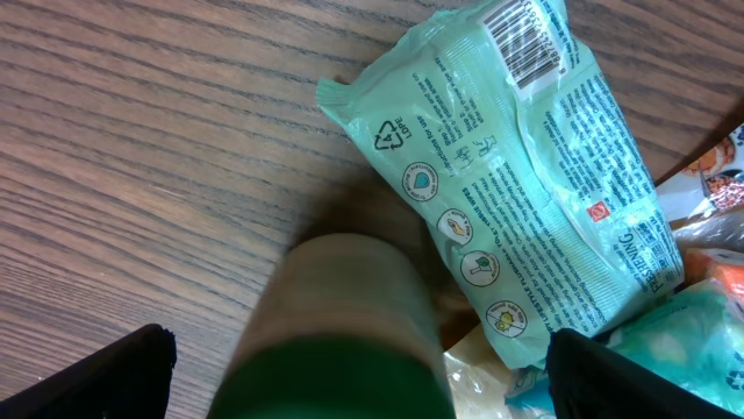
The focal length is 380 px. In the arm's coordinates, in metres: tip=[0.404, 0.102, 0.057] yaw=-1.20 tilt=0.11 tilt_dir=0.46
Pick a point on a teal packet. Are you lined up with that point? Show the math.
Teal packet: pixel (479, 115)
Where the gripper would land: (370, 252)
Error right in the picture ≈ 0.033 m
Error up in the picture ≈ 0.054 m
Picture right, in the arm's axes = (cos(yaw), sin(yaw)) = (cos(-1.20), sin(-1.20)) = (0.362, -0.932)
Picture up, in the arm's axes = (-sin(yaw), cos(yaw)) = (0.932, 0.362)
Move = error right · picture right + error up · picture up = 0.033 · (0.362, -0.932) + 0.054 · (0.932, 0.362) = (0.062, -0.011) m
Goal = tip + move = (0.404, 0.102) + (0.062, -0.011) = (0.466, 0.091) m
Length of the move = √(0.062² + (-0.011)²) = 0.063 m
Lined up (within 0.02 m)? 0.063 ≥ 0.02, so no
